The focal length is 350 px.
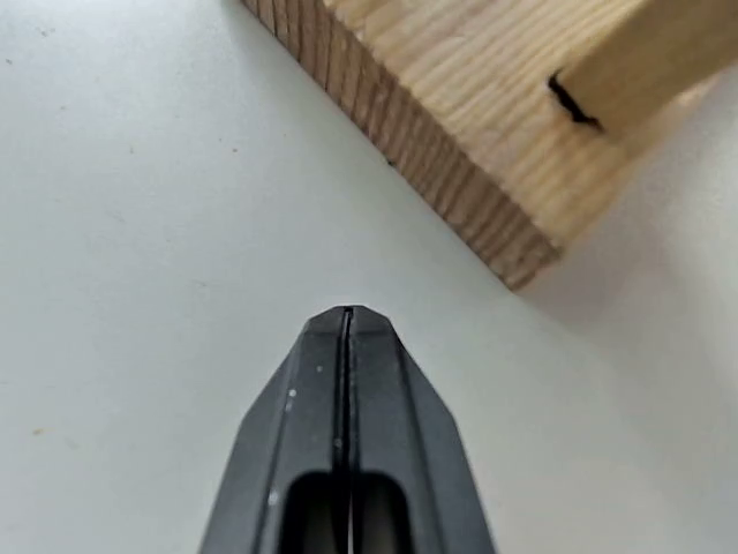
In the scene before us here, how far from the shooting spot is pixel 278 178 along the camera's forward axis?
10.7 cm

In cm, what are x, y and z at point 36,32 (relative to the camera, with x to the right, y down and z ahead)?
(-10.5, -8.4, 10.7)

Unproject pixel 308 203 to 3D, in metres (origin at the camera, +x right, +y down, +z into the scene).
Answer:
(-0.017, -0.028, 0.106)

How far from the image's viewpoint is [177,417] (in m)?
0.09

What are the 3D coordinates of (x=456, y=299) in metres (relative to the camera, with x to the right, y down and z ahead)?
(0.027, 0.001, 0.104)

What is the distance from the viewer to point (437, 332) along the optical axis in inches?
3.97

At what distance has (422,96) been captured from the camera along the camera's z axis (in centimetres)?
9.9

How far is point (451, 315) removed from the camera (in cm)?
10.3

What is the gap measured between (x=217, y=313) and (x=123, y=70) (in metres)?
0.08

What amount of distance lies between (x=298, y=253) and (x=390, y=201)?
0.03m

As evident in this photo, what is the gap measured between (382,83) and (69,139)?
0.09 metres

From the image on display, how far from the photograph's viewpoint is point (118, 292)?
0.309 ft

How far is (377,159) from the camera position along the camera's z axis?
0.359ft

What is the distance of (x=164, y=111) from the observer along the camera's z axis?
0.11 meters

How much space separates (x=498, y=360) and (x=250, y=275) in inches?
2.96

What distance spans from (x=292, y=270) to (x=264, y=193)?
1.01 inches

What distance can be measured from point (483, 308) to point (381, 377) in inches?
2.03

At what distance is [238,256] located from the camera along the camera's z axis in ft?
0.33
